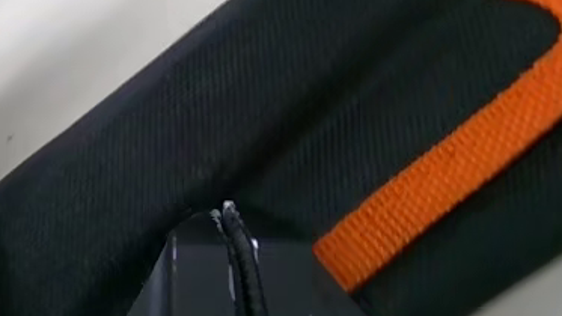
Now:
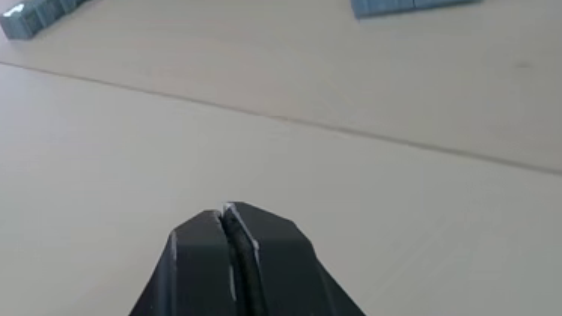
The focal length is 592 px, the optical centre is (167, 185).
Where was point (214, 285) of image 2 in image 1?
on the gripper
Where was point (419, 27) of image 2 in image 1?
out of view
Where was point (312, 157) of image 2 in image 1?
out of view
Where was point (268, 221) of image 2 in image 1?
on the gripper
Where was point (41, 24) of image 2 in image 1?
out of view
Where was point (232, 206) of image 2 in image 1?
on the gripper
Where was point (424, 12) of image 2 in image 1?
out of view
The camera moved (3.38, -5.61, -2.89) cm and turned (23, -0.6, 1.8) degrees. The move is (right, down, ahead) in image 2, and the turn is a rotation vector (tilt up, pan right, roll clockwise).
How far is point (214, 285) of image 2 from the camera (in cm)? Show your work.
In image 1: it moves with the camera, so can't triangulate
Estimated depth ≈ 7.0 cm
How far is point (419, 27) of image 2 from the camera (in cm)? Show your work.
In image 1: out of view, so can't triangulate
Estimated depth ≈ 26.5 cm
